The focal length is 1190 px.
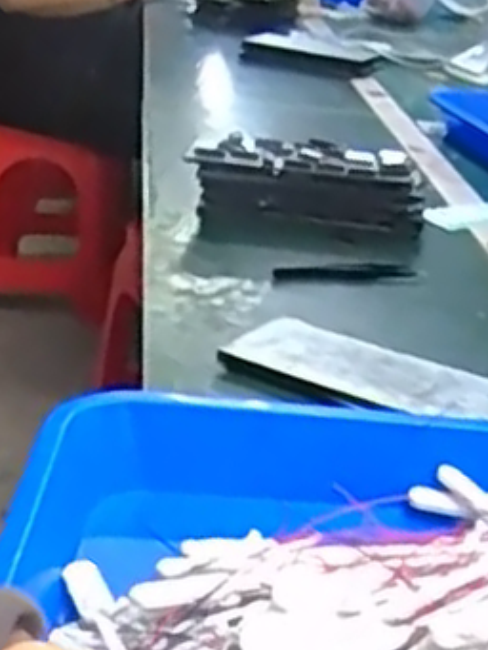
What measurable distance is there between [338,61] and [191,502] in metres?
1.157

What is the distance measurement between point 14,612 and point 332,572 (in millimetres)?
193

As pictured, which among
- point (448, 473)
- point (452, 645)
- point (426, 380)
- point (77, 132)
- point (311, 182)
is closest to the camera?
point (452, 645)

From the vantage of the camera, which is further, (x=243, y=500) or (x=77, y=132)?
(x=77, y=132)

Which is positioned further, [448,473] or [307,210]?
[307,210]

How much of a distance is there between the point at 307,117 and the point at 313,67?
196 mm

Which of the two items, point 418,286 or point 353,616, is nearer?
point 353,616

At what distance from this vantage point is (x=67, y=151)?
2.344 m

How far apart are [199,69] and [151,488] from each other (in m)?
1.433

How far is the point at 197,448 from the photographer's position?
2.075 feet

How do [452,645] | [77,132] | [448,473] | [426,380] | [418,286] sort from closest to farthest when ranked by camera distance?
[452,645]
[448,473]
[426,380]
[418,286]
[77,132]

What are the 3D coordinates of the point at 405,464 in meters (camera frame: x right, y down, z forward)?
(0.084, 0.072, 0.627)

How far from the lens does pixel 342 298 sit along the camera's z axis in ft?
2.917

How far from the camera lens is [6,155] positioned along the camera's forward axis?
7.846ft

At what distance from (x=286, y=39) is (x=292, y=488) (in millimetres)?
1234

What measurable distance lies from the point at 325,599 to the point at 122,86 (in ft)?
6.359

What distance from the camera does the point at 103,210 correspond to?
95.75 inches

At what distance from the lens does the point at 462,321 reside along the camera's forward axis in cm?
87.2

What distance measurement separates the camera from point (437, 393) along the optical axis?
738 mm

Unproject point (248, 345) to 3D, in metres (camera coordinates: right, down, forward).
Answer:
(0.003, 0.013, 0.771)

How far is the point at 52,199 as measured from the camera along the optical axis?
292.6cm

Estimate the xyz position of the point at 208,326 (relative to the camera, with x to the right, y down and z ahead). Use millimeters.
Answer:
(-24, 1, 823)

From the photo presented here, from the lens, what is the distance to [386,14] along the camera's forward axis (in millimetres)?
2099
